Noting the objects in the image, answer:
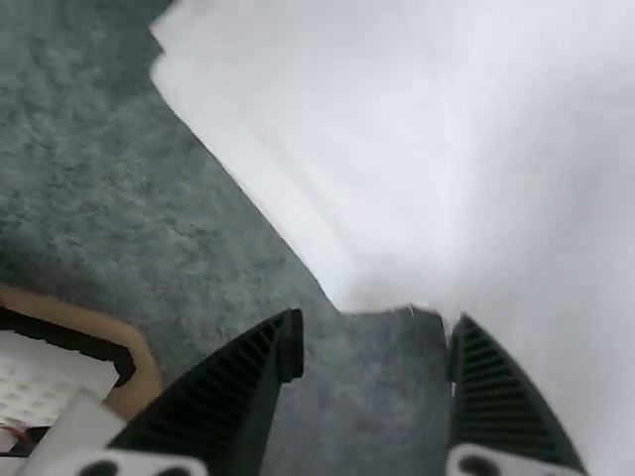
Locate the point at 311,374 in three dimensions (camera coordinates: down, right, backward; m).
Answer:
(0.065, -0.008, -0.212)

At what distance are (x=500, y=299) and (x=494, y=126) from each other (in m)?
0.075

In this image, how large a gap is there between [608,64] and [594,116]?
0.67 inches

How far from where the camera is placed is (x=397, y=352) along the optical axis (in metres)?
0.205

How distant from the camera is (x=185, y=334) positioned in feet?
0.670

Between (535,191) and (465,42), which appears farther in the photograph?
(535,191)

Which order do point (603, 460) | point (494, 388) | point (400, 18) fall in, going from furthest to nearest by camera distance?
1. point (603, 460)
2. point (400, 18)
3. point (494, 388)

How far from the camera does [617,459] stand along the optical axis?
23.3cm

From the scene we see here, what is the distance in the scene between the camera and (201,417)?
0.088 m

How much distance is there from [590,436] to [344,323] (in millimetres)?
142

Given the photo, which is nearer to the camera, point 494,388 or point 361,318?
point 494,388

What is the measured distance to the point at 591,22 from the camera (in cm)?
14.2

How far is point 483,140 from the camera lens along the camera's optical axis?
0.527 ft

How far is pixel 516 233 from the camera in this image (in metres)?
0.177

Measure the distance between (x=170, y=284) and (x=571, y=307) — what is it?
0.171 metres

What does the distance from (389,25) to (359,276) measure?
95mm

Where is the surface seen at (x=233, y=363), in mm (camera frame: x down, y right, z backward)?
(29, -22, -104)

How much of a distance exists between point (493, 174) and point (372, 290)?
0.067m

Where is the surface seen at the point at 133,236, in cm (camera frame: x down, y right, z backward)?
(-0.1, -7.9, -18.2)

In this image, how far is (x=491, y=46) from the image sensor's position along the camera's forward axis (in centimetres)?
14.7

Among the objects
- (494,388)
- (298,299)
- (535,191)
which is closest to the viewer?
(494,388)

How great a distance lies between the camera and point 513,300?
0.191 meters

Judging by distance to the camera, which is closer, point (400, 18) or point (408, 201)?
point (400, 18)
